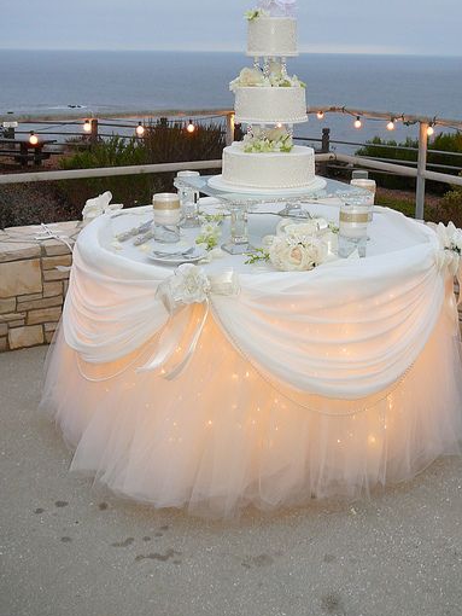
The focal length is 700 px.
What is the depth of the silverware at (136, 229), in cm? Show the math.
Opposite edges: (117, 240), (152, 223)
Actual size ≈ 18.8 cm
Size in pixels = sqrt((152 - 117)^2 + (240 - 223)^2) = 39 px
Depth = focal length * actual size / size in pixels = 700 * 18.8 / 39 = 337.4 cm
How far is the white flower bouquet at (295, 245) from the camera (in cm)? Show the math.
Opposite edges: (250, 254), (329, 256)
Actual size ≈ 30.8 cm
Size in pixels = sqrt((329 - 250)^2 + (256 - 254)^2) = 79 px
Depth = focal length * actual size / size in pixels = 700 * 30.8 / 79 = 272.9 cm
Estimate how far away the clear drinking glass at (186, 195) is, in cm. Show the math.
Opposite edges: (186, 170), (186, 228)
Actual size ≈ 29.6 cm
Size in pixels = 228 - 170 = 58 px
Depth = focal length * actual size / size in pixels = 700 * 29.6 / 58 = 357.2 cm
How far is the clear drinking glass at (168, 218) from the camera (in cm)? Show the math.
Opposite edges: (166, 192), (167, 243)
Actual size ≈ 21.9 cm
Size in pixels = sqrt((167 - 166)^2 + (243 - 192)^2) = 51 px
Depth = focal length * actual size / size in pixels = 700 * 21.9 / 51 = 300.6 cm
